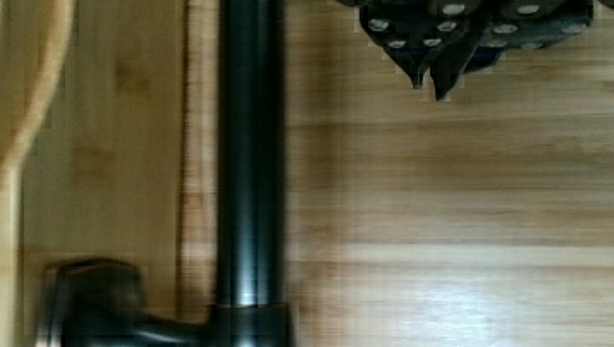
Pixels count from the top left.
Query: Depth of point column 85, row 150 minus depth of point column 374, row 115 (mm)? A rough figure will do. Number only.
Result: -61
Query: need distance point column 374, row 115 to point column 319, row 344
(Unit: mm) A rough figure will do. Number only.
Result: 100
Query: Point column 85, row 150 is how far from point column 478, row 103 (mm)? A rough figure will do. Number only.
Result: 152
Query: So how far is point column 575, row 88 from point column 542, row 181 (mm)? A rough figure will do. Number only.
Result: 41
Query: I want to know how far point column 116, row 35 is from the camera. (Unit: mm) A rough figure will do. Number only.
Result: 190
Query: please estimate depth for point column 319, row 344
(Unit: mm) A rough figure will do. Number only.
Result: 221
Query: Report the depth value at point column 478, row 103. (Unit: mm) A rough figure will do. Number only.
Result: 221
